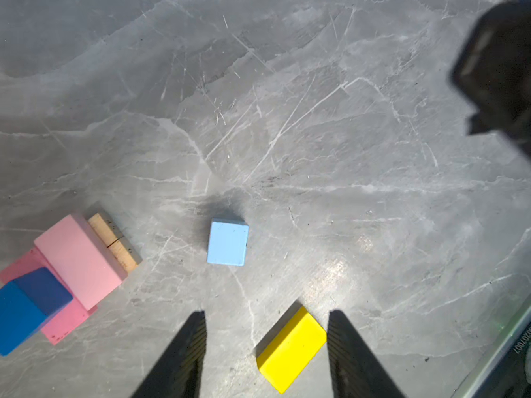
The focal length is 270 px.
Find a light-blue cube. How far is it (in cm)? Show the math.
Position in the image: (228, 237)
Opposite edges: (209, 240), (246, 244)
Span in pixels = sqrt((246 - 209)^2 + (244 - 240)^2) = 37 px
Physical span: about 2.9 cm
Depth = focal length * physical span / span in pixels = 270 * 2.9 / 37 = 21.2 cm
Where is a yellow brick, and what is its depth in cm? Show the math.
Position in the image: (299, 340)
Opposite edges: (276, 336), (307, 363)
Span in pixels = sqrt((307 - 276)^2 + (363 - 336)^2) = 41 px
Physical span: about 3.4 cm
Depth = focal length * physical span / span in pixels = 270 * 3.4 / 41 = 22.4 cm
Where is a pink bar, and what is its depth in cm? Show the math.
Position in the image: (91, 272)
Opposite edges: (54, 225), (107, 294)
Span in pixels = sqrt((107 - 54)^2 + (294 - 225)^2) = 87 px
Physical span: about 6.0 cm
Depth = focal length * physical span / span in pixels = 270 * 6.0 / 87 = 18.6 cm
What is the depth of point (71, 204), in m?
0.218
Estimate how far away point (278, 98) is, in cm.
25.2
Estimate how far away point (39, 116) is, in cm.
21.7
